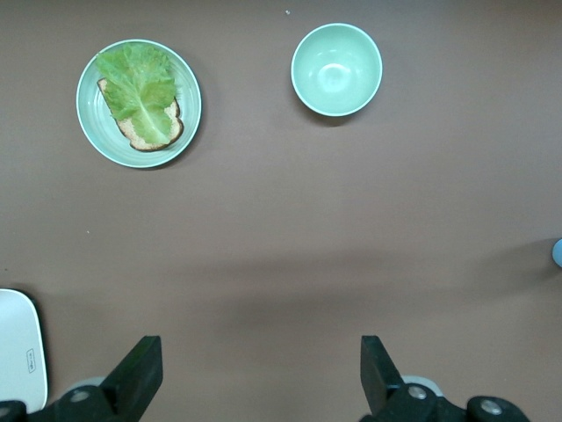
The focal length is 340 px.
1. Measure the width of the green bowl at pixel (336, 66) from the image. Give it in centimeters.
13.7 centimeters
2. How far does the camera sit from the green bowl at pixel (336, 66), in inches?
21.4 inches
